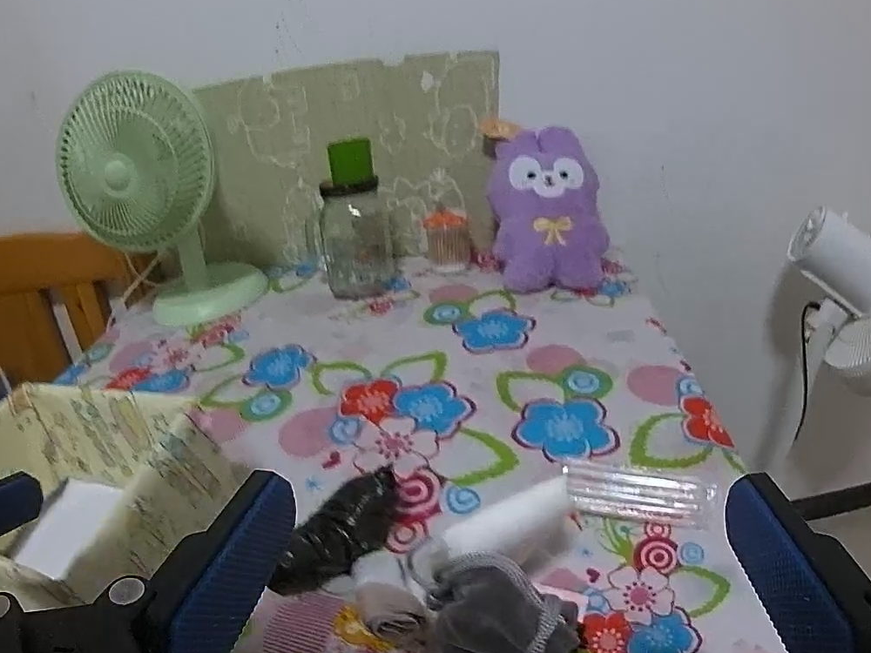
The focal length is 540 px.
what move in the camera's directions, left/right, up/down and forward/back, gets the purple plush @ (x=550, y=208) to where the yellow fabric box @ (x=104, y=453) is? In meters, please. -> left 0.339 metres, down 0.228 metres, back 0.318 metres
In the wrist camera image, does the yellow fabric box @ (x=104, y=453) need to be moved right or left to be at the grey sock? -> right
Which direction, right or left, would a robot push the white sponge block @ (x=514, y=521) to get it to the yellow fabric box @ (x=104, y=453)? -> left
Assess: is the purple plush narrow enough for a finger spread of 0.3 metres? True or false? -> true
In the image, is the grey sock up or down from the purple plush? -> down
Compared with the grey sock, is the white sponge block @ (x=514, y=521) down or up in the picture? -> up
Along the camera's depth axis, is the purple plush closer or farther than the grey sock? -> farther
